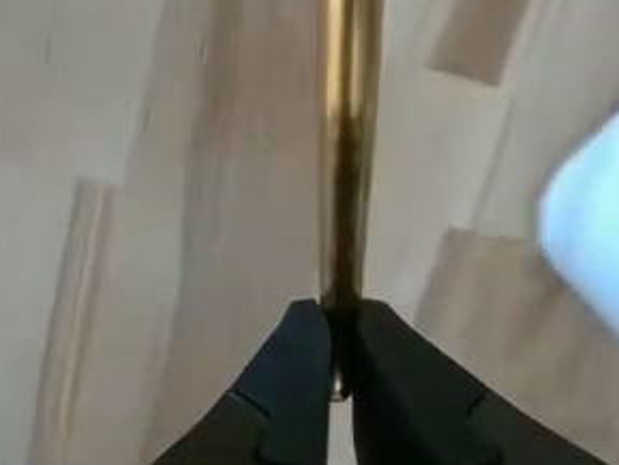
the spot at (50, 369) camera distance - 18 cm.
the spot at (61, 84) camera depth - 16 cm.
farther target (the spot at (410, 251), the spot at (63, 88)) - The spot at (410, 251).
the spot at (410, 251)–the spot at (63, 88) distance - 10 cm.
